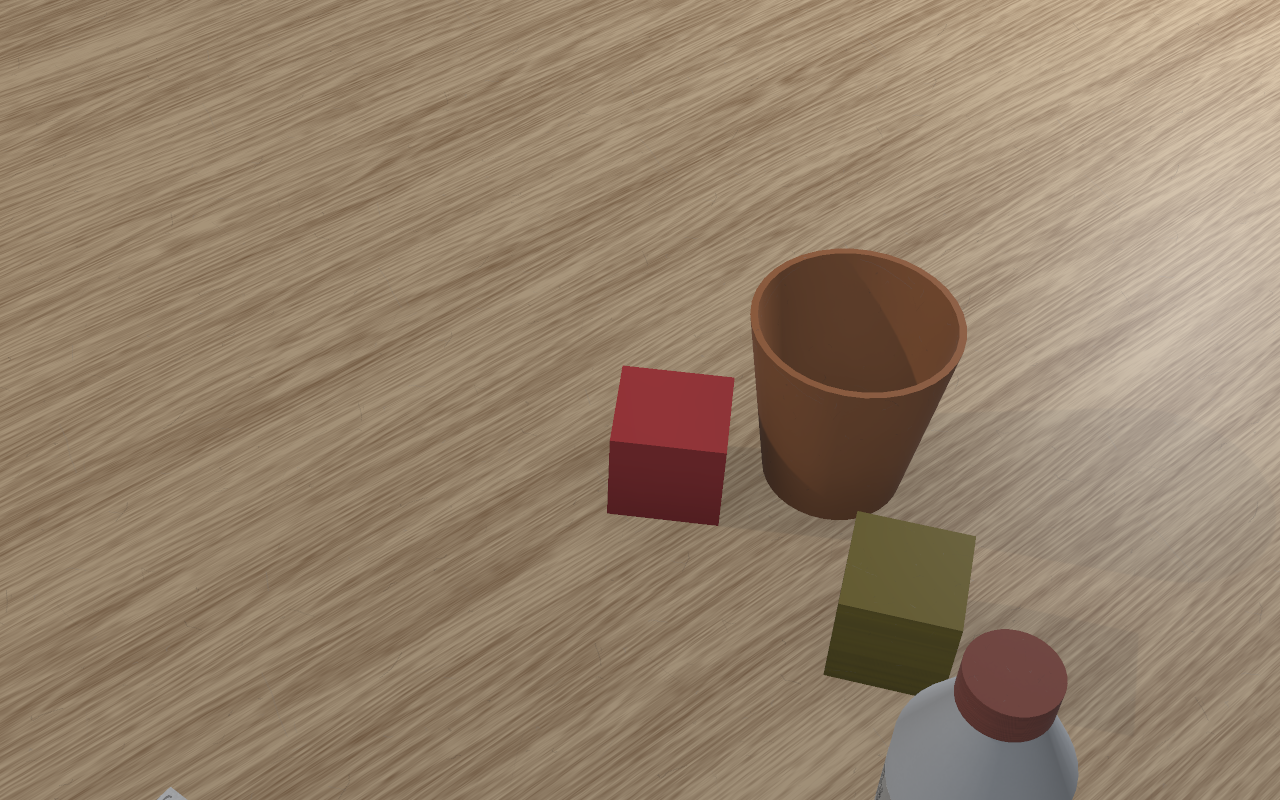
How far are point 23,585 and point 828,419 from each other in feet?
1.067

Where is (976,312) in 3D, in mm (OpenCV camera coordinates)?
(161, -42, 784)

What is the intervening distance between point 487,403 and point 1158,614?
298 millimetres

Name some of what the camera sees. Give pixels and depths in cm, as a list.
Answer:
- cube (900, 604): 60.5 cm

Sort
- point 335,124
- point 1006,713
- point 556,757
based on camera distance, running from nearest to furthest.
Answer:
point 1006,713 → point 556,757 → point 335,124

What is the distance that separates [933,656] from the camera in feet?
2.008

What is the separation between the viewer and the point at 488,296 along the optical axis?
30.65 inches

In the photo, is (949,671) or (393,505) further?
(393,505)

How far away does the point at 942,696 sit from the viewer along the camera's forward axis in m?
0.487

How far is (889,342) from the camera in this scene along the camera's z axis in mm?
695

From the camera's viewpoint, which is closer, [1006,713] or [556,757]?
[1006,713]

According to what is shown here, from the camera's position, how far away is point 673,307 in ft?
2.553

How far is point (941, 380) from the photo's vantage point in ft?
2.065

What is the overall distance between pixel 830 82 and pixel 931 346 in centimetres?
28.1

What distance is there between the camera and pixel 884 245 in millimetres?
815

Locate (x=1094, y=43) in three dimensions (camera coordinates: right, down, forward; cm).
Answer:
(26.2, -20.6, 94.6)

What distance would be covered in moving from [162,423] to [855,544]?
1.007ft

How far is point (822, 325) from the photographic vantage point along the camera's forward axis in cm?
69.7
